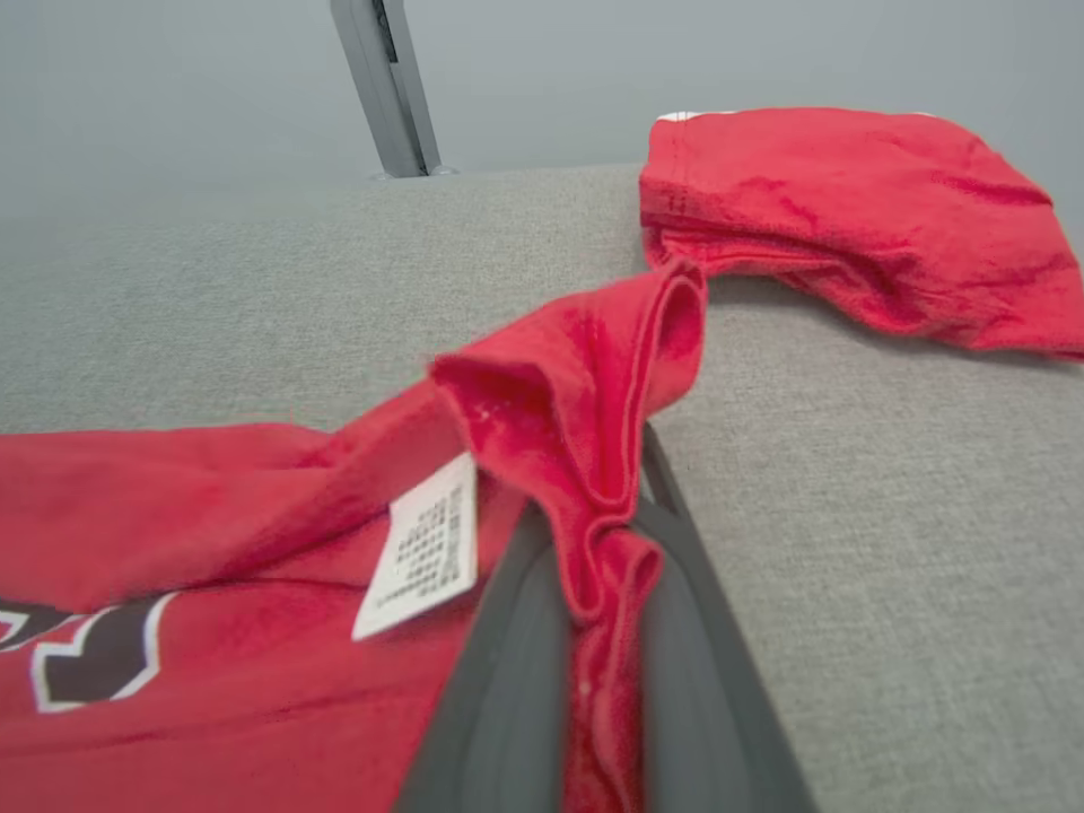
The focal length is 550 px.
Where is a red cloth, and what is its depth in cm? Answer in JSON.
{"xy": [854, 201], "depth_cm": 19.7}
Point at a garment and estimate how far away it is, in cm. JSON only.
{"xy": [261, 715], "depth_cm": 10.8}
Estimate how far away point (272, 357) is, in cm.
20.1
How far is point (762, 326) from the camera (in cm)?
20.8
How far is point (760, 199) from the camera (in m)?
0.200
